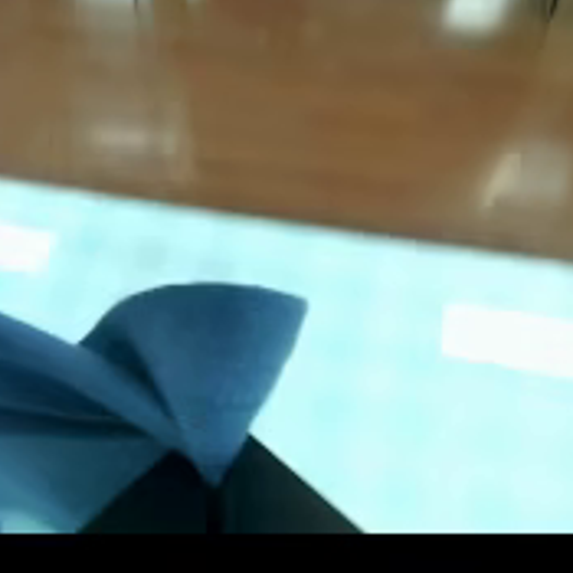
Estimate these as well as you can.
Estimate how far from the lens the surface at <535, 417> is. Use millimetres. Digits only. 677
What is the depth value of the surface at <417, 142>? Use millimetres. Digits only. 927
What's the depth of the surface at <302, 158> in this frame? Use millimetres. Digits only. 906
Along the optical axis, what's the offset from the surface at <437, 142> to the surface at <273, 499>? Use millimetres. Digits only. -780
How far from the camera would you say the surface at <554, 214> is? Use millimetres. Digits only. 857
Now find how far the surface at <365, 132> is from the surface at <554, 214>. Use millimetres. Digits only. 238
